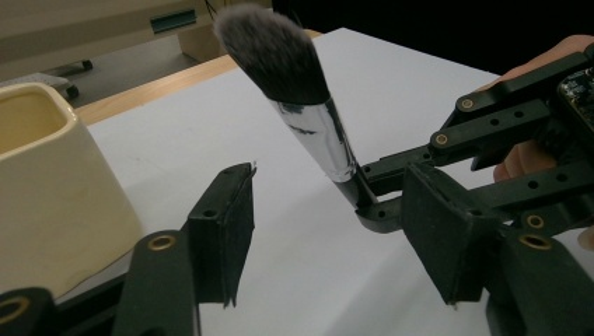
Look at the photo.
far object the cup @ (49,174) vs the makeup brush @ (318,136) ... the cup
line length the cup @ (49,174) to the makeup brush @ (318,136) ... 0.152 m
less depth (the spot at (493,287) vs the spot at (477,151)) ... the spot at (493,287)
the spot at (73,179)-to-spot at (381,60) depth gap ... 0.305 m
